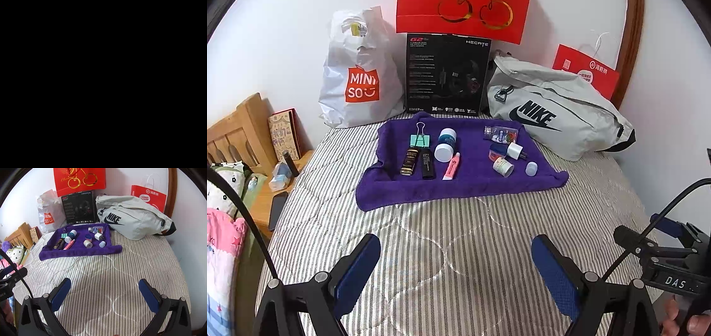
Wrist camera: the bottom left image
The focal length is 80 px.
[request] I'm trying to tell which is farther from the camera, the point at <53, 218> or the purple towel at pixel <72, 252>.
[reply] point at <53, 218>
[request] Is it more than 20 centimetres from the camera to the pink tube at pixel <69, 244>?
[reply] Yes.
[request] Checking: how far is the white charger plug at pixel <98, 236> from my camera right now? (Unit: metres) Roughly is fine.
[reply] 0.36
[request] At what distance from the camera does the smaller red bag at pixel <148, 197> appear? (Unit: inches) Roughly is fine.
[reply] 13
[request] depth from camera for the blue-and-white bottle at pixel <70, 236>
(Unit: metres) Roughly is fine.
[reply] 0.37
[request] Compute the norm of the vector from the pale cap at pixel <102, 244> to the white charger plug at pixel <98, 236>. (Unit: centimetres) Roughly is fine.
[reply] 6
